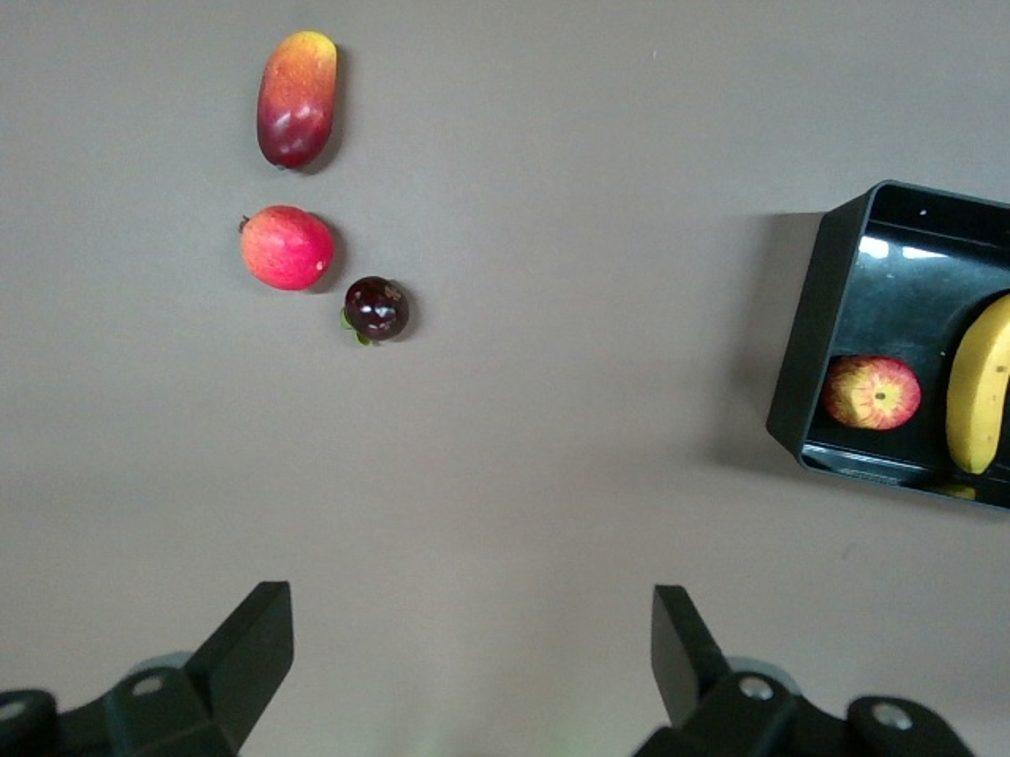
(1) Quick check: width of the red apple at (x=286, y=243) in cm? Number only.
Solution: 8.2
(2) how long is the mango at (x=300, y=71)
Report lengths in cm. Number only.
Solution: 11.7
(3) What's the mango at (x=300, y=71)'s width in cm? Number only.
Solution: 6.4
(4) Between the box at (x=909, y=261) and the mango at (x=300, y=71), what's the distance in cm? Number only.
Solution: 58.9
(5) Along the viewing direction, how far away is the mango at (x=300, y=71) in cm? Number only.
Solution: 53.1
